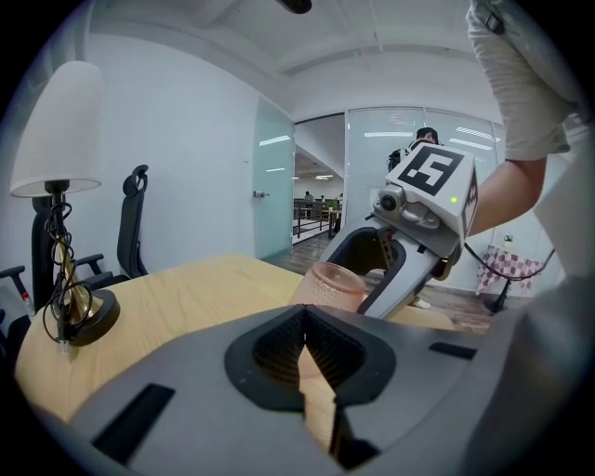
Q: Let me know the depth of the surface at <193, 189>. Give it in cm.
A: 105.1 cm.
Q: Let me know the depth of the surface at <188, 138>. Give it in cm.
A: 87.8 cm.
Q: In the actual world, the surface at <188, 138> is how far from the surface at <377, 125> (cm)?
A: 219.0 cm.
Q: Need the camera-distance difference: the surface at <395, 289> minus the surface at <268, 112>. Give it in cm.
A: -142.9 cm.
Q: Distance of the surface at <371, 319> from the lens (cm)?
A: 7.4 cm.
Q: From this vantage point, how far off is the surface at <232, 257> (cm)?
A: 40.9 cm.
